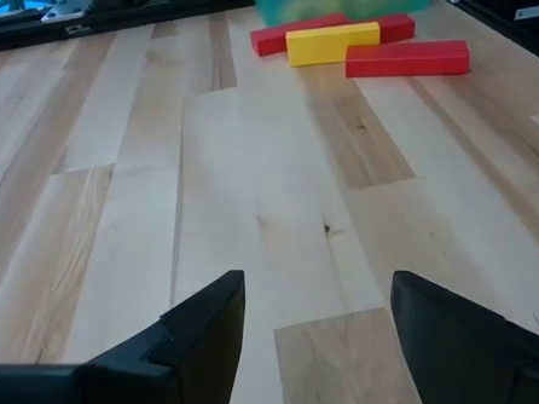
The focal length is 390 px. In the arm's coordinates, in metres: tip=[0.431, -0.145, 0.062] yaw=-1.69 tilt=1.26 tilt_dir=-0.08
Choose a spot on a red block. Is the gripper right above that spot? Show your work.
Red block: pixel (439, 58)
Spot straight below the gripper: (330, 381)
Offset right in the picture ~ 0.100 m
Offset up in the picture ~ 0.223 m
Picture right, in the arm's axes = (cos(yaw), sin(yaw)) = (cos(-1.69), sin(-1.69)) = (-0.119, -0.993)
Picture up, in the arm's axes = (-sin(yaw), cos(yaw)) = (0.993, -0.119)
Move = offset right * picture right + offset up * picture up = 0.100 * (-0.119, -0.993) + 0.223 * (0.993, -0.119) = (0.210, -0.126) m
New position = tip + move = (0.431, -0.145) + (0.210, -0.126) = (0.641, -0.271) m
Distance to move = sqrt(0.210**2 + (-0.126)**2) = 0.245 m
Lined up (within 0.02 m)? 0.245 >= 0.02, so no
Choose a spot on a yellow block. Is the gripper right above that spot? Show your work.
Yellow block: pixel (318, 46)
Spot straight below the gripper: (330, 381)
Offset right in the picture ~ 0.014 m, ignoring height (the point only appears left of the landing spot because of the viewpoint)
Offset up in the picture ~ 0.267 m
Picture right, in the arm's axes = (cos(yaw), sin(yaw)) = (cos(-1.69), sin(-1.69)) = (-0.119, -0.993)
Picture up, in the arm's axes = (-sin(yaw), cos(yaw)) = (0.993, -0.119)
Move = offset right * picture right + offset up * picture up = 0.014 * (-0.119, -0.993) + 0.267 * (0.993, -0.119) = (0.263, -0.046) m
New position = tip + move = (0.431, -0.145) + (0.263, -0.046) = (0.694, -0.191) m
Distance to move = sqrt(0.263**2 + (-0.046)**2) = 0.267 m
Lined up (within 0.02 m)? 0.267 >= 0.02, so no
